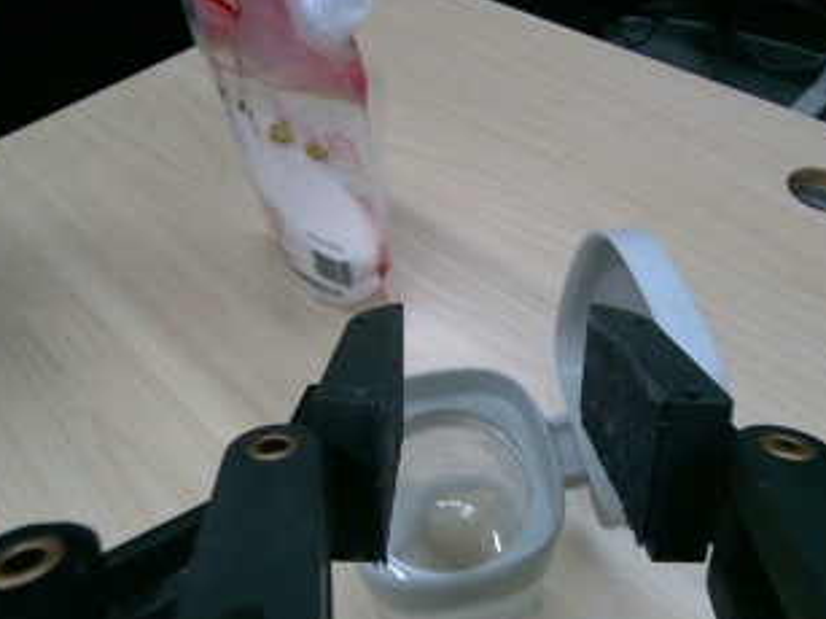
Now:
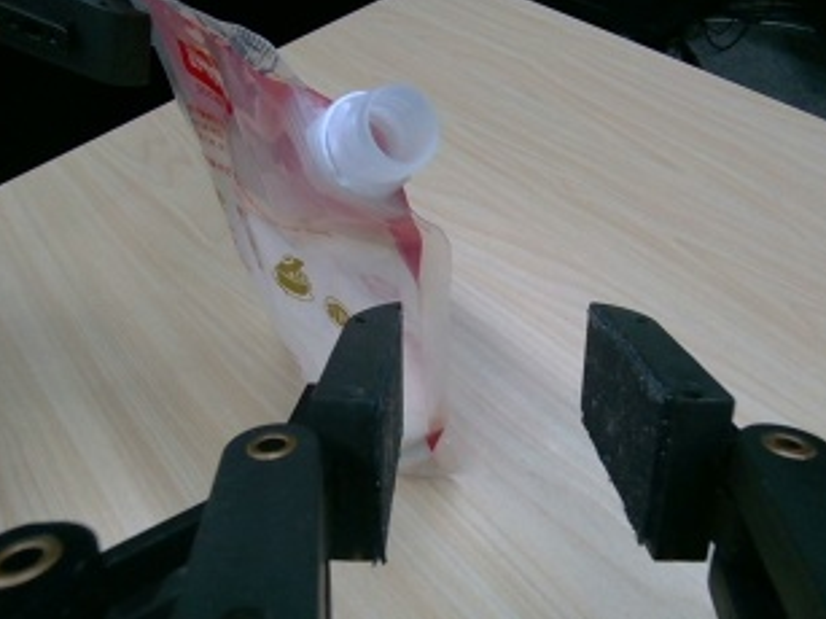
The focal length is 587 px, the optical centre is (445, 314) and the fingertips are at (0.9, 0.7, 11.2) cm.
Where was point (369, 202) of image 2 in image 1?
[335, 47]
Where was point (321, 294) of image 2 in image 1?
[302, 140]
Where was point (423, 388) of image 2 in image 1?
[373, 219]
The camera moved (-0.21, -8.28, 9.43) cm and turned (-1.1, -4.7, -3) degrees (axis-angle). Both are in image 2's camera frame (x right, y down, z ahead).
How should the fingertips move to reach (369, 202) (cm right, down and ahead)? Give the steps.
Same point in image 1: (335, 47)
Lens distortion: small
Without the rotation = (335, 47) rotated by (1.1, 4.7, 3) degrees = (398, 32)
Disparity in y = 32 − 202 = -170 px
Pixels from centre = 32 − 314 = -282 px
Depth = (focal length × move down − pixels from centre × move ahead) / disparity = (587 × (-8.28) − (-282) × 9.43) / (-170) = (-4860.36 − (-2659.26)) / (-170) = -2201.1 / (-170) = 12.9 cm
Right of the camera = (x − centre x) × depth / focal length = (369 − 445) × 12.9 / 587 = -1.7 cm
Down from the camera = (y − centre y) × depth / focal length = (202 − 314) × 12.9 / 587 = -2.5 cm
From the fingertips = (right, down, depth) − fingertips = (-1.7, -2.5, 12.9) − (0.9, 0.7, 11.2) = (-2.6, -3.2, 1.7) cm
Is that point where the fingertips would close? no
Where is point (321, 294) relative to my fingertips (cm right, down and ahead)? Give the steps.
Same point in image 1: (302, 140)
Lens distortion: small
Without the rotation = (302, 140) rotated by (1.1, 4.7, 3) degrees = (361, 125)
Disparity in y = 125 − 294 = -169 px
Pixels from centre = 125 − 314 = -189 px
Depth = (focal length × move down − pixels from centre × move ahead) / disparity = (587 × (-8.28) − (-189) × 9.43) / (-169) = (-4860.36 − (-1782.27)) / (-169) = -3078.09 / (-169) = 18.2 cm
Right of the camera = (x − centre x) × depth / focal length = (321 − 445) × 18.2 / 587 = -3.8 cm
Down from the camera = (y − centre y) × depth / focal length = (294 − 314) × 18.2 / 587 = -0.6 cm
From the fingertips = (right, down, depth) − fingertips = (-3.8, -0.6, 18.2) − (0.9, 0.7, 11.2) = (-4.7, -1.3, 7.0) cm
Is that point where the fingertips would close? no
